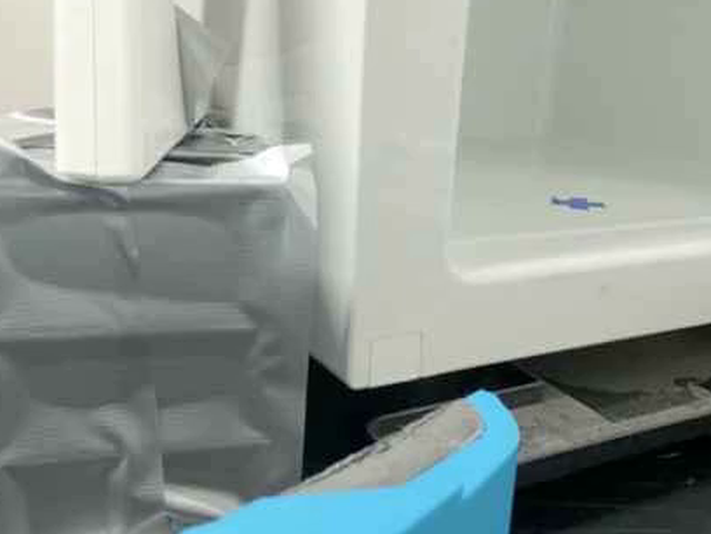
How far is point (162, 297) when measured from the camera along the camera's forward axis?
19.7cm

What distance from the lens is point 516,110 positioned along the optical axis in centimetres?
47.9

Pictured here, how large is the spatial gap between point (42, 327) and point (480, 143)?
0.33m

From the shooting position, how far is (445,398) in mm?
252

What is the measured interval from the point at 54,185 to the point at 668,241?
21.5cm

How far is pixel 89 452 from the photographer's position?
8.08 inches

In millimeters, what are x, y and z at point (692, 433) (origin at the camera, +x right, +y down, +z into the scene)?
(114, 57, 252)

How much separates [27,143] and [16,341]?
0.05 metres

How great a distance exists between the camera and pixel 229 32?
0.28 m

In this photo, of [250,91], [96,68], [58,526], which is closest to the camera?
[96,68]

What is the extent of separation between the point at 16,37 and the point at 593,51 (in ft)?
1.94

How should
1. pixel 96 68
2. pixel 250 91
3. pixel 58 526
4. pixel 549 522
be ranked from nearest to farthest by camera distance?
pixel 96 68
pixel 58 526
pixel 549 522
pixel 250 91

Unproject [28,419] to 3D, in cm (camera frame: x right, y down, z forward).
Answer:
(-8.4, 4.0, 19.9)

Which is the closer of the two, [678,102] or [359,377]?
[359,377]

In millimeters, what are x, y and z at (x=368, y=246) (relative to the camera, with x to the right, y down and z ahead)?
(4, -6, 221)

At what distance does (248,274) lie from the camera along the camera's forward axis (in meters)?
0.20

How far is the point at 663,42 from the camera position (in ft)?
1.37

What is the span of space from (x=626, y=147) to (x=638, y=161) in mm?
15

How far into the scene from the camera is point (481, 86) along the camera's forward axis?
0.47 metres

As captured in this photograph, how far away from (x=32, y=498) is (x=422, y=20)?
16.6 centimetres

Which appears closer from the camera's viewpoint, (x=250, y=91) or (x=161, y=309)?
(x=161, y=309)

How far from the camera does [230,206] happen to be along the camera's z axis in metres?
0.19

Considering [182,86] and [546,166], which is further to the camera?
[546,166]
